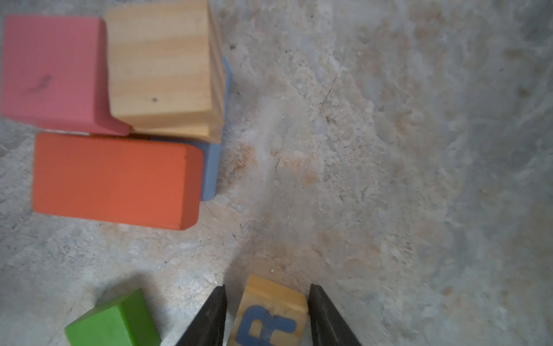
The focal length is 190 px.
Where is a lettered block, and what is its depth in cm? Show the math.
Location: (273, 310)
Edges: (238, 309), (303, 329)
Size in pixels = sqrt((303 - 238)**2 + (329 - 309)**2) = 68 px
Real size ~ 2.9 cm
Distance from the camera = focal length * real size / size in pixels = 190 * 2.9 / 68 = 8.1 cm
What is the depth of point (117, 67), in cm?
5.5
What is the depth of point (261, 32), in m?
0.096
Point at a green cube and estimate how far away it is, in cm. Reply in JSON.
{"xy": [118, 323], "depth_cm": 9.0}
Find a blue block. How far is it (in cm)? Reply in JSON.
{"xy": [212, 149], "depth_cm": 8.5}
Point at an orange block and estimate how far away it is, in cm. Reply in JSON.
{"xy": [133, 182], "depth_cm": 7.0}
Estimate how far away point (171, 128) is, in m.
0.066
